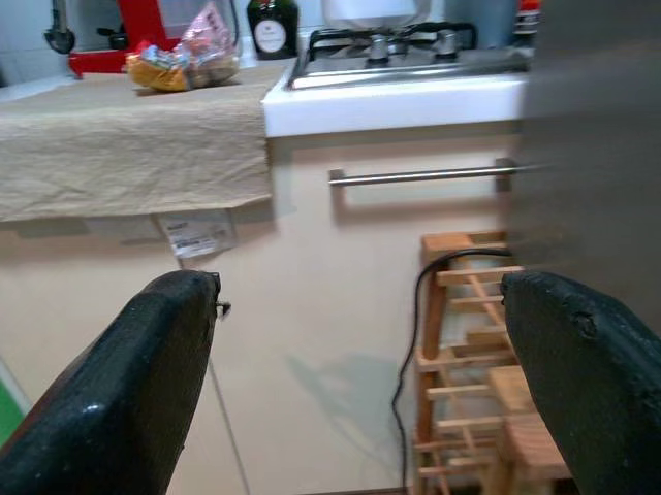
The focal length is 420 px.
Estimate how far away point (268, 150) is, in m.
0.437
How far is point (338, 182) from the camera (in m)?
0.442
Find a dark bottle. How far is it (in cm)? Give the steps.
Location: (272, 18)
Edges: (251, 29), (296, 29)
Size in pixels = 296 - 251 = 45 px
Physical size: about 8.5 cm
Depth = focal length * physical size / size in pixels = 420 * 8.5 / 45 = 79.3 cm
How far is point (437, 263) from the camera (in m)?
0.462
